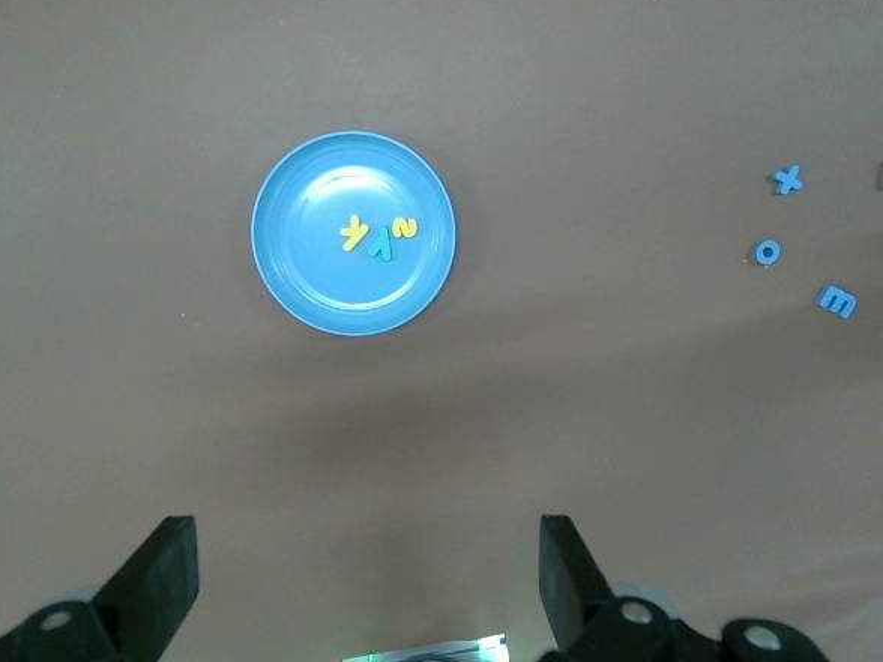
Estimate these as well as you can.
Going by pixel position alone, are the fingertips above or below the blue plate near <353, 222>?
below
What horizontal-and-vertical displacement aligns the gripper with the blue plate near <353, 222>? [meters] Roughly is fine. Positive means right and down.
[-0.04, -0.11]
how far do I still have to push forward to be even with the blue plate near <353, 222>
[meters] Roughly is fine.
0.43
